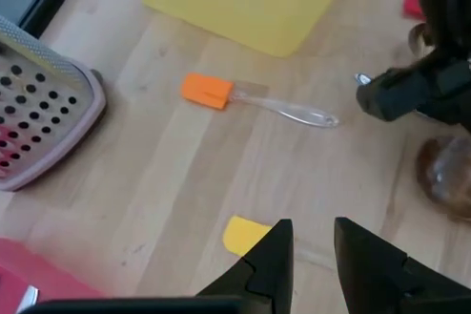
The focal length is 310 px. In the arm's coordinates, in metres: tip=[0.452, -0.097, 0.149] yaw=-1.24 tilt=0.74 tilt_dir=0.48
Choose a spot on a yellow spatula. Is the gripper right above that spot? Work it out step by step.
Yellow spatula: at (246, 234)
Spot straight below the gripper: (320, 269)
Offset right in the picture: about -0.062 m
Offset up in the picture: about 0.030 m
Picture right, in the arm's axes = (cos(yaw), sin(yaw)) = (cos(-1.24), sin(-1.24)) = (0.325, -0.946)
Picture up, in the arm's axes = (-sin(yaw), cos(yaw)) = (0.946, 0.325)
Move = offset right * picture right + offset up * picture up = -0.062 * (0.325, -0.946) + 0.030 * (0.946, 0.325) = (0.008, 0.068) m
New position = tip + move = (0.452, -0.097) + (0.008, 0.068) = (0.460, -0.029) m
Distance to move = sqrt(0.008^2 + 0.068^2) = 0.068 m
Lined up (within 0.02 m)? 0.068 >= 0.02, so no
